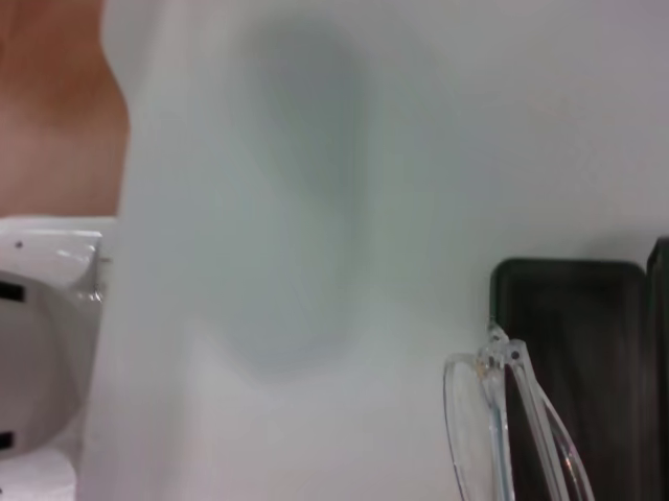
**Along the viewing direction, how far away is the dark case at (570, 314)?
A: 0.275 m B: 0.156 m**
A

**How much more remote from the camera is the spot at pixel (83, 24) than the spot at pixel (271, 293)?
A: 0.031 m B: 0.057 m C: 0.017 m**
B

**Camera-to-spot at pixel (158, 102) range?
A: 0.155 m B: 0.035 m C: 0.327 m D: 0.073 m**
C

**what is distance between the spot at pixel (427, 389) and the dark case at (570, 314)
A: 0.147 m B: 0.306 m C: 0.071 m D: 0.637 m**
C

